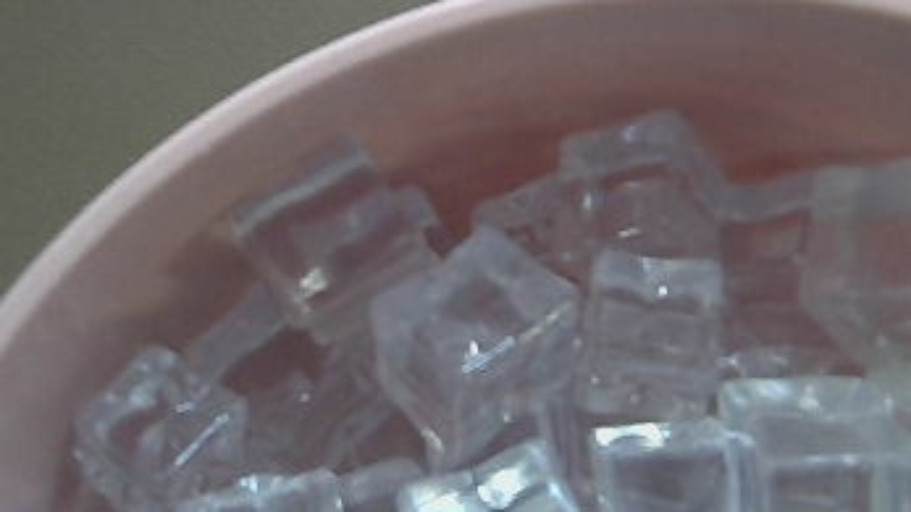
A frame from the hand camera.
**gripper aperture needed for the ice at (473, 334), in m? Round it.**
That'd be about 0.03 metres.

